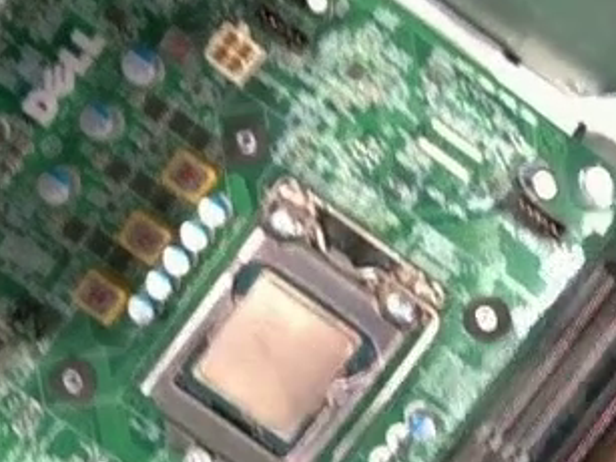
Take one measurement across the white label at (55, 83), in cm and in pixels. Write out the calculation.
Actual span ≈ 2.5 cm
Opposite edges: (32, 117), (89, 36)
Span in pixels = √((89 − 32)² + (117 − 36)²) = 99 px
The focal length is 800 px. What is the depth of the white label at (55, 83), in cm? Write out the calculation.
Depth = focal length × actual span / span in pixels = 800 × 2.5 / 99 = 20.2 cm
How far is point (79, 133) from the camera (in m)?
0.200
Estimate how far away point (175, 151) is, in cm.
20.0
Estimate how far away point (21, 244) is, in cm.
20.1
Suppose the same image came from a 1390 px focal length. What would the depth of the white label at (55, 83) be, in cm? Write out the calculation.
Depth = focal length × actual span / span in pixels = 1390 × 2.5 / 99 = 35.1 cm
